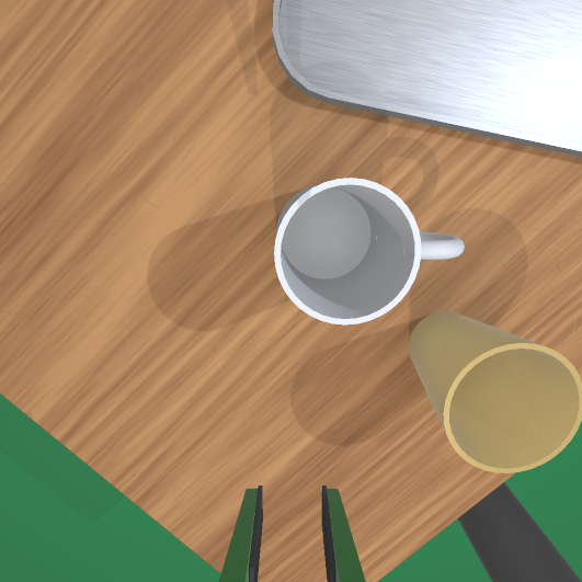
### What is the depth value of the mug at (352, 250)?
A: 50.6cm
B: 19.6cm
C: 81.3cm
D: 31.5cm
D

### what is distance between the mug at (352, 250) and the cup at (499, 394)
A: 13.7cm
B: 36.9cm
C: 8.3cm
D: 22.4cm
A

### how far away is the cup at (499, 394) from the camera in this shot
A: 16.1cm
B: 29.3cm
B

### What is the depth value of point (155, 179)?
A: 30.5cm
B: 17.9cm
A

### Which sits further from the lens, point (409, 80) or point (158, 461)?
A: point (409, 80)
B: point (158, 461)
B

